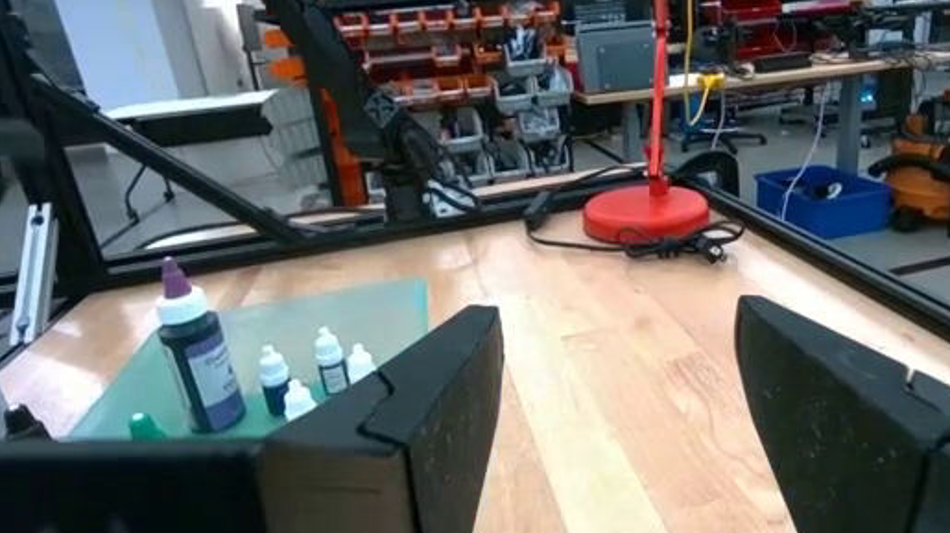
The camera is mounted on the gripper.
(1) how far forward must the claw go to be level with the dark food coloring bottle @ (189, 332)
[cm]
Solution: 21.9
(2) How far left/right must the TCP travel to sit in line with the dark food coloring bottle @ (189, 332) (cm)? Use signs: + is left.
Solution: 24.1
